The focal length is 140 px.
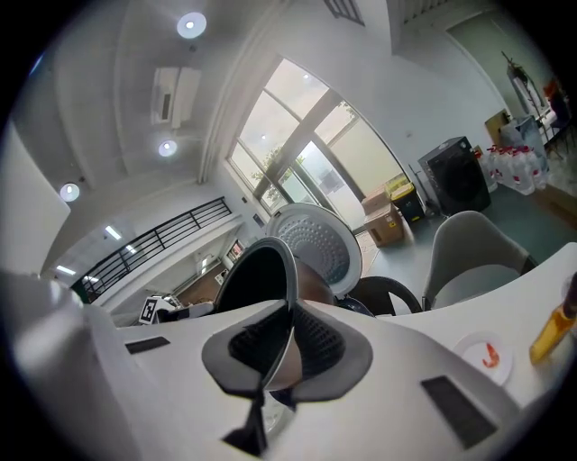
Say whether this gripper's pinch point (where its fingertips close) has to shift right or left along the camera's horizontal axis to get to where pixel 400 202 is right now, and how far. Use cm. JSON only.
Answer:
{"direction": "right", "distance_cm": 201.4}

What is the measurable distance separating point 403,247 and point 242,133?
5.733 meters

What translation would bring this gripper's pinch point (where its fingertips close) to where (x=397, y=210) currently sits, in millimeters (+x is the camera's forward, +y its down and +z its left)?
(2207, -535, -2144)

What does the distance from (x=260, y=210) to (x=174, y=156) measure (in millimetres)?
4128

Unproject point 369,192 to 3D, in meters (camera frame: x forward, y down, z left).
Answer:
(2.921, -1.001, -1.878)

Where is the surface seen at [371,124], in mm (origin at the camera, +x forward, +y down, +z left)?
(2006, -2137, -1590)

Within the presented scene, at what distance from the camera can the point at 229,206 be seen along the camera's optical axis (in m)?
6.111

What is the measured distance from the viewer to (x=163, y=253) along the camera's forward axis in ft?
11.742

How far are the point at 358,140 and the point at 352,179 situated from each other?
910 mm

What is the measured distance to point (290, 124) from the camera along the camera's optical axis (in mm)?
3144

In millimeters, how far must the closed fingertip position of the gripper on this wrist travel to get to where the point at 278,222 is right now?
273

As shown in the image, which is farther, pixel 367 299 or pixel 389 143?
pixel 389 143

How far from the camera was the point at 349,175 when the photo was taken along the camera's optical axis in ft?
9.866

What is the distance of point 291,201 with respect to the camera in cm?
437.1

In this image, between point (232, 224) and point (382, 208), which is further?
point (232, 224)

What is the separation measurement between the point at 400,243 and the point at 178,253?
19.937 feet

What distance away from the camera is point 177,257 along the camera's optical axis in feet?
12.804

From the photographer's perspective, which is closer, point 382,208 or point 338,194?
point 382,208

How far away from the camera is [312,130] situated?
2939 millimetres

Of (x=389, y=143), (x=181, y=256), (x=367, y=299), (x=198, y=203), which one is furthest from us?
(x=198, y=203)

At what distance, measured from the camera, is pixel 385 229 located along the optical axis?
204.5 centimetres

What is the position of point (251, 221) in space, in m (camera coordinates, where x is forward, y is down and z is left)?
(5.587, -0.552, 1.589)

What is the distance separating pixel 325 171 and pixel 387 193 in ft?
5.449

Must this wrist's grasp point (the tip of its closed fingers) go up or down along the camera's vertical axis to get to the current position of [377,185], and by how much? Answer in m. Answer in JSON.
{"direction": "up", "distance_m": 1.168}

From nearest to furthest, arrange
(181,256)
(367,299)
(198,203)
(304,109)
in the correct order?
(367,299) → (304,109) → (181,256) → (198,203)

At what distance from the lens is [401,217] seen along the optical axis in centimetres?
232.3

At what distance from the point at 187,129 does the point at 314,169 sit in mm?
4793
